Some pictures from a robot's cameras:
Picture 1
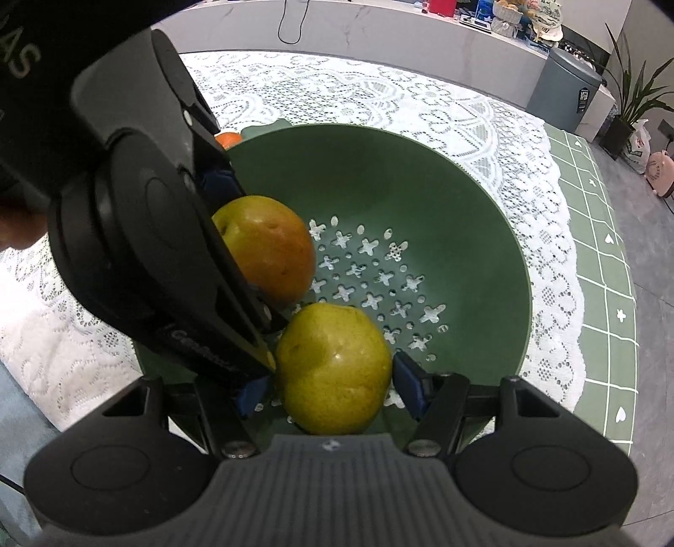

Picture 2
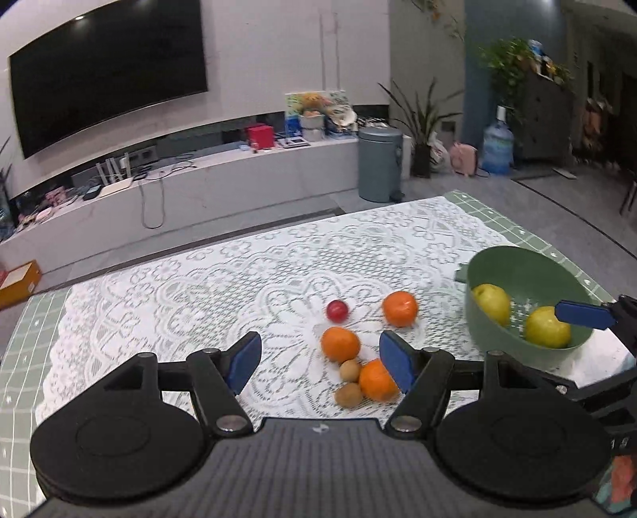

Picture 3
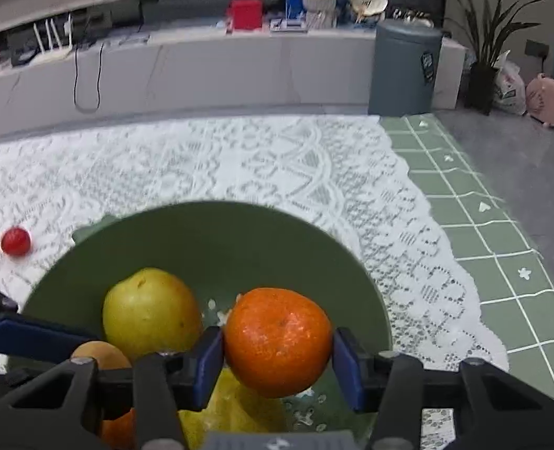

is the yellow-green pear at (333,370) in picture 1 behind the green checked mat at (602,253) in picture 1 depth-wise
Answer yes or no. no
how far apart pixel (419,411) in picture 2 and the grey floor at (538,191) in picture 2 Roughly 257.2 cm in a straight line.
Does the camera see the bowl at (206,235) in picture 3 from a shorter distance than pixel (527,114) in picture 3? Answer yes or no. yes
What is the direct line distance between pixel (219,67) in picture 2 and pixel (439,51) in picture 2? My estimate is 158.7 cm.
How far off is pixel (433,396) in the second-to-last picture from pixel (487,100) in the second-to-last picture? Around 287.6 cm.
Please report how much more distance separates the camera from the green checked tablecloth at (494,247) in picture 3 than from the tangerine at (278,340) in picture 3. Around 20.6 cm deeper.
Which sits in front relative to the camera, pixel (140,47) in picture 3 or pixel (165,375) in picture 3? Pixel (165,375) in picture 3 is in front.
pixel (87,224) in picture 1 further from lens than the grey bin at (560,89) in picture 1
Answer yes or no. no
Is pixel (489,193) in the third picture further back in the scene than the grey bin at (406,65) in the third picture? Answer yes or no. no
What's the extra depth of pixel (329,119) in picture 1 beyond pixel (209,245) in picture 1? by 22.2 cm
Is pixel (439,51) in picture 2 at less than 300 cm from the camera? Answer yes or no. yes
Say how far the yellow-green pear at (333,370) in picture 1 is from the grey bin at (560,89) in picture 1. Roughly 139.0 cm in a straight line.
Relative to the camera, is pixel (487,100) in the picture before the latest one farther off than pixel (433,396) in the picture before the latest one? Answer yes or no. yes
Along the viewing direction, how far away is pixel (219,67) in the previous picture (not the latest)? About 132.5 cm.
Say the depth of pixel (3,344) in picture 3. I'd say 12.4 cm.
